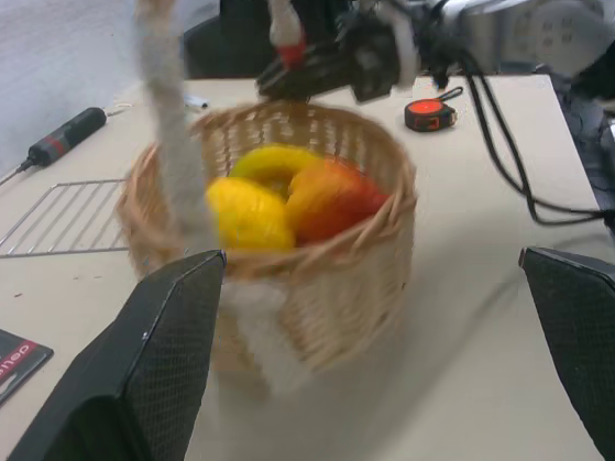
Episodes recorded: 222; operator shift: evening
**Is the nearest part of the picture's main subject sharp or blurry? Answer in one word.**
Blurry

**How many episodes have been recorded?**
222 episodes

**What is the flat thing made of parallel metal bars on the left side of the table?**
It is a metal wire rack.

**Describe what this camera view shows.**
A woven basket holding yellow and reddish fruit appears above a pale tabletop, with dark gripper fingers at the lower edges of the view. Behind it are part of a robot arm with a hanging black cable and a small orange and black item. A wire rack and a dark handheld tool lie on the left.

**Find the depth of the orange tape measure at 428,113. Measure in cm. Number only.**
58.7

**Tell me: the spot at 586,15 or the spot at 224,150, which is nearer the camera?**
spot at 586,15

